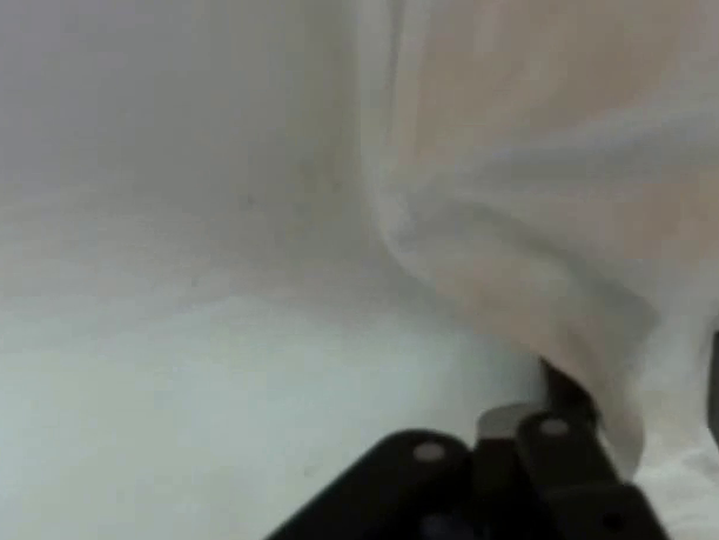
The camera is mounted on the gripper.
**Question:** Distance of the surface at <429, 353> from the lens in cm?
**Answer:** 17.1 centimetres

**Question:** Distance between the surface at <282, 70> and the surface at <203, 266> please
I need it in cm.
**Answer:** 3.7 centimetres

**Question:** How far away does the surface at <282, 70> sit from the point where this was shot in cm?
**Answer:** 14.4 centimetres

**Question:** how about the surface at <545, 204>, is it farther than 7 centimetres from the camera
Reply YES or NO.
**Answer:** YES

